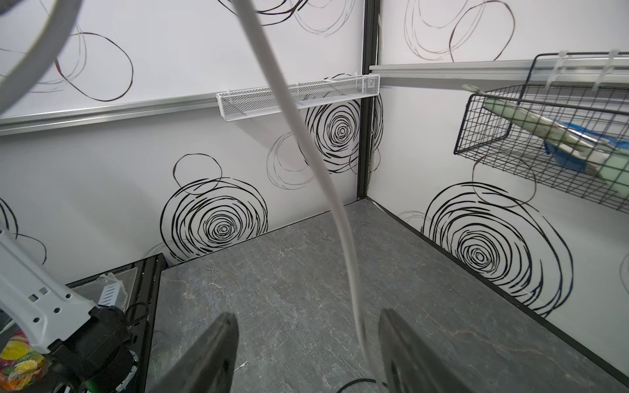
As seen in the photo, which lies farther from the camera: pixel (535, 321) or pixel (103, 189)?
pixel (103, 189)

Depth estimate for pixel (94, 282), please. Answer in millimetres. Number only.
581

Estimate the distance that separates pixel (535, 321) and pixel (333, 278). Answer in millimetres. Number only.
405

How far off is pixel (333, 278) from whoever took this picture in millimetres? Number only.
546

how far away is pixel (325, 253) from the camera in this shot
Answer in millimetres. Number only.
622

